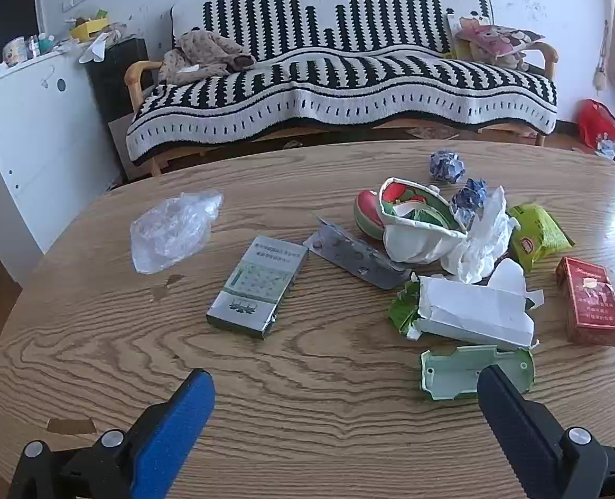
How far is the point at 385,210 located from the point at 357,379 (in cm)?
13.1

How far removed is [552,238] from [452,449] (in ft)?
0.76

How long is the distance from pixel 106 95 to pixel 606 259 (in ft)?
6.51

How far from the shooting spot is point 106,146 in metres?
1.47

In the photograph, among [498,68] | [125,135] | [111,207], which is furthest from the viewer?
[125,135]

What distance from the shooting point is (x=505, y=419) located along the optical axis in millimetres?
75

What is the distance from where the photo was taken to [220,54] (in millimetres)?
1216

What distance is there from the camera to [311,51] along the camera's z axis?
1.31m

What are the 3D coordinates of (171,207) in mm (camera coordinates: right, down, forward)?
(-165, -52, 367)

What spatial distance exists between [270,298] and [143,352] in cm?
12.9

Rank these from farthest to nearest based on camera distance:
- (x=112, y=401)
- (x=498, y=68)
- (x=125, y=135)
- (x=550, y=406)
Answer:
1. (x=125, y=135)
2. (x=498, y=68)
3. (x=112, y=401)
4. (x=550, y=406)

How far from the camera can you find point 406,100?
99.0 cm

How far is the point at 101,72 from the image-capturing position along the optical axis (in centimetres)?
124.9

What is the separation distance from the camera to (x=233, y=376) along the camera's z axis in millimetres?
233

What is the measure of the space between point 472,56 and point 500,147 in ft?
3.59

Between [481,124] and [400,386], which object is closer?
[400,386]

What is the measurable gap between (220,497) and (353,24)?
66.06 inches

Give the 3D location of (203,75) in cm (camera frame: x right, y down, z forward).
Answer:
(-41.8, -68.1, 109.8)

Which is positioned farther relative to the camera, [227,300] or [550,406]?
[227,300]

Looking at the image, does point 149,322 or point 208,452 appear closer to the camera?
point 208,452

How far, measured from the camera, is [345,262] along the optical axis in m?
0.31

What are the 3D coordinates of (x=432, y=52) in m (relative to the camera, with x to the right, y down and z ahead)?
(0.573, -0.979, 1.289)

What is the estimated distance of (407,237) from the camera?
25.0 cm
